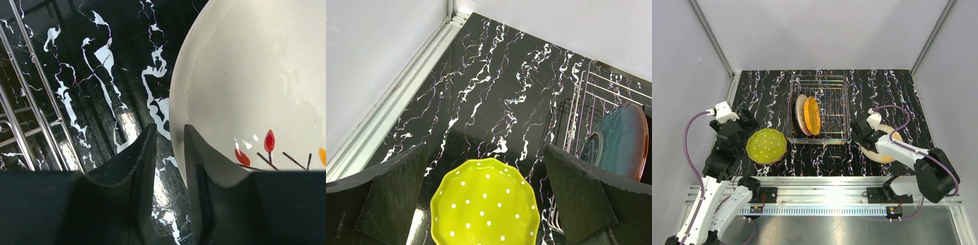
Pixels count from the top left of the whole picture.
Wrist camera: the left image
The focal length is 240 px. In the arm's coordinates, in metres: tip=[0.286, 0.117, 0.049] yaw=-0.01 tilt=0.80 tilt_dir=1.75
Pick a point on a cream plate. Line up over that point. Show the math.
Cream plate: pixel (281, 71)
Where the gripper would land: (172, 127)
Error right in the picture ≈ 0.070 m
Error up in the picture ≈ 0.037 m
Picture right, in the arm's axes = (cos(yaw), sin(yaw)) = (cos(-0.01), sin(-0.01)) = (1.000, -0.010)
Picture up, in the arm's axes = (-sin(yaw), cos(yaw)) = (0.010, 1.000)
Move = error right × picture right + error up × picture up = 0.070 × (1.000, -0.010) + 0.037 × (0.010, 1.000) = (0.070, 0.036) m
Target = tip + move = (0.286, 0.117) + (0.070, 0.036) = (0.356, 0.153) m
Distance to move = √(0.070² + 0.036²) = 0.079 m
Lined up before moving (within 0.02 m)? 0.079 ≥ 0.02, so no
